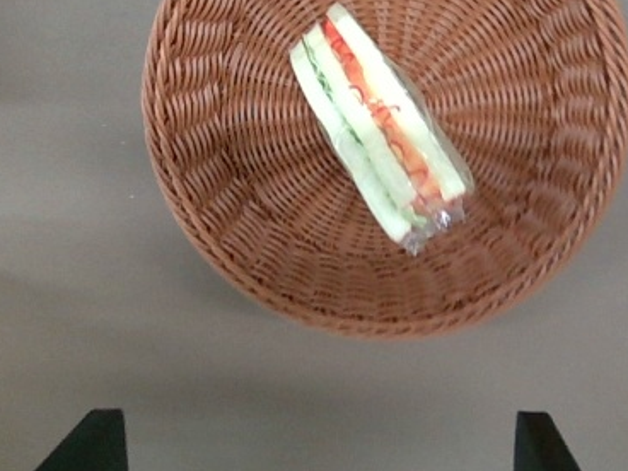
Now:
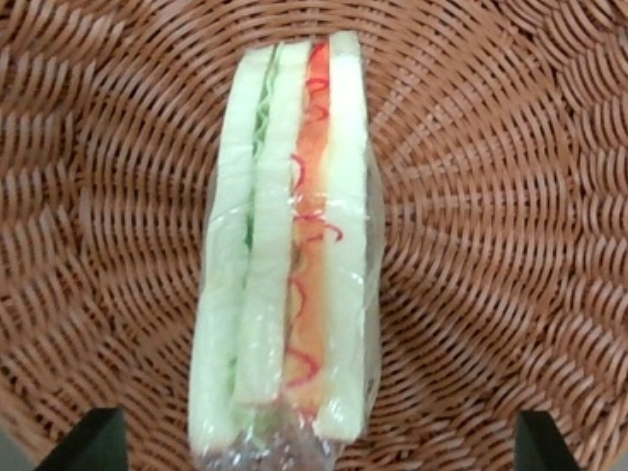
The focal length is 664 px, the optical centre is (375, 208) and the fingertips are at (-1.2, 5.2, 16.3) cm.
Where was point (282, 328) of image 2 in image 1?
[399, 164]
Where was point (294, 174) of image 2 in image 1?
[357, 95]
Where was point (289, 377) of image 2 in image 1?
[416, 184]
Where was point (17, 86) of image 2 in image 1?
[192, 151]
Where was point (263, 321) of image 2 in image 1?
[388, 165]
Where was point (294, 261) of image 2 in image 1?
[384, 134]
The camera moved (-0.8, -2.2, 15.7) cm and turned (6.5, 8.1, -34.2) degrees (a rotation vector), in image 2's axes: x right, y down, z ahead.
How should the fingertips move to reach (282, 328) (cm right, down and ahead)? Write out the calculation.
Match in image 1: (399, 164)
Lens distortion: small
Corrected for the turn = (399, 164) rotated by (-6.5, -8.1, 34.2) degrees = (309, 229)
Shift in y = 229 - 328 = -99 px
Pixels from centre = 229 - 208 = 21 px
Depth = (focal length * move down - pixels from centre * move ahead) / shift = (664 * (-2.2) - 21 * 15.7) / (-99) = (-1460.8 - 329.7) / (-99) = -1790.5 / (-99) = 18.1 cm
Right of the camera = (x - centre x) * depth / focal length = (282 - 375) * 18.1 / 664 = -2.5 cm
Down from the camera = (y - centre y) * depth / focal length = (328 - 208) * 18.1 / 664 = 3.3 cm
From the fingertips = (right, down, depth) - fingertips = (-2.5, 3.3, 18.1) - (-1.2, 5.2, 16.3) = (-1.3, -1.9, 1.8) cm
Between the fingers? no
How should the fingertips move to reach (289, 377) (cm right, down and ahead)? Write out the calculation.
Match in image 1: (416, 184)
Lens distortion: small
Corrected for the turn = (416, 184) rotated by (-6.5, -8.1, 34.2) degrees = (312, 255)
Shift in y = 255 - 377 = -122 px
Pixels from centre = 255 - 208 = 47 px
Depth = (focal length * move down - pixels from centre * move ahead) / shift = (664 * (-2.2) - 47 * 15.7) / (-122) = (-1460.8 - 737.9) / (-122) = -2198.7 / (-122) = 18.0 cm
Right of the camera = (x - centre x) * depth / focal length = (289 - 375) * 18.0 / 664 = -2.3 cm
Down from the camera = (y - centre y) * depth / focal length = (377 - 208) * 18.0 / 664 = 4.6 cm
From the fingertips = (right, down, depth) - fingertips = (-2.3, 4.6, 18.0) - (-1.2, 5.2, 16.3) = (-1.1, -0.6, 1.7) cm
Between the fingers? no
